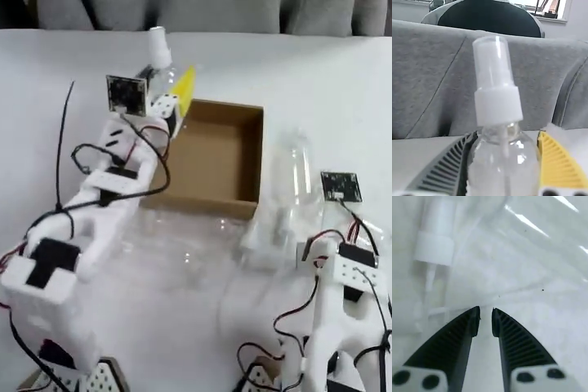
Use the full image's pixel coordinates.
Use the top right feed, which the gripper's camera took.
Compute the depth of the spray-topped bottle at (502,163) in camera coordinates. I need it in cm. Depth: 12.1 cm.
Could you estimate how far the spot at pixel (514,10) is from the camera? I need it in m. The spot at pixel (514,10) sits about 0.576 m away.
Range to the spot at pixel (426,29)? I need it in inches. I'd estimate 10.2 in.
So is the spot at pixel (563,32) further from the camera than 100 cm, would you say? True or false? true
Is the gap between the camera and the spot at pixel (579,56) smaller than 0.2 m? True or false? false
